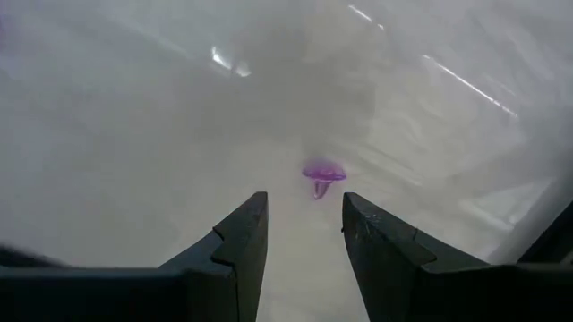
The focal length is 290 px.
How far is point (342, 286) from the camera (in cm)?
19.7
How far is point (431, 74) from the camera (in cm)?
15.2
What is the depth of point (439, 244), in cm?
6.8
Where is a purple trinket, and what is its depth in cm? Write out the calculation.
Location: (320, 174)
Edges: (310, 159), (330, 184)
Span in the image = sqrt((330 - 310)**2 + (184 - 159)**2) = 32 px
True span ~ 1.9 cm
Depth = focal length * true span / span in the image = 290 * 1.9 / 32 = 17.2 cm
